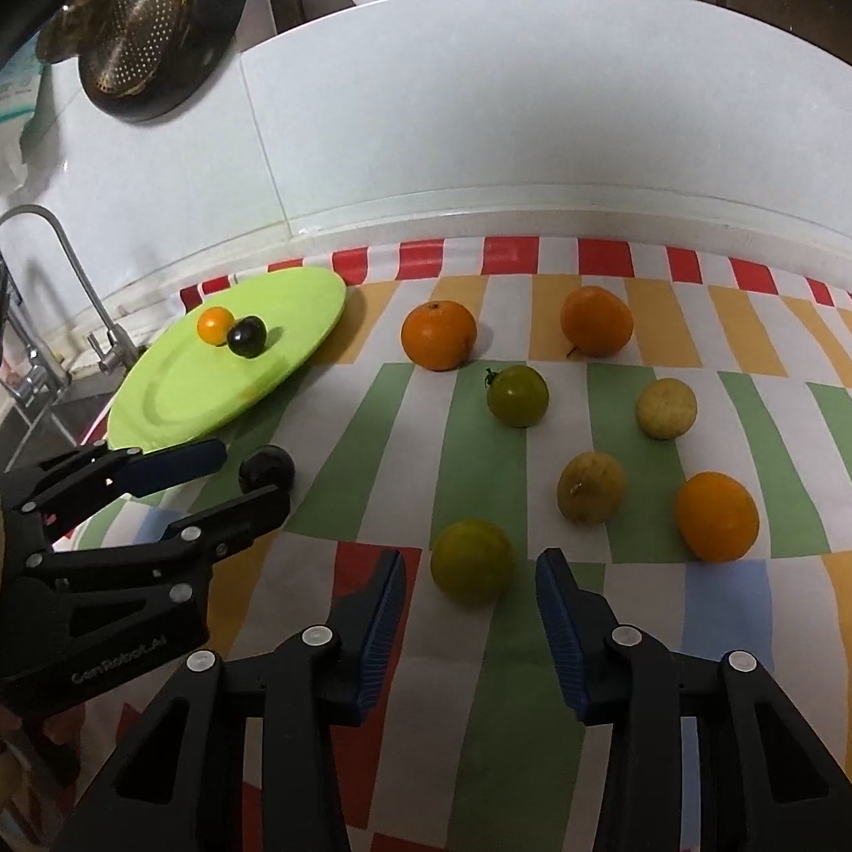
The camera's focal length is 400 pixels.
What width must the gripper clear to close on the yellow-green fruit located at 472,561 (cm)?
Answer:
Around 3 cm
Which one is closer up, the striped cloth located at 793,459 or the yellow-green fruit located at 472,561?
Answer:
The yellow-green fruit
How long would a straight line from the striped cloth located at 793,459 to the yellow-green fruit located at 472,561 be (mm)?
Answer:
Around 164 mm
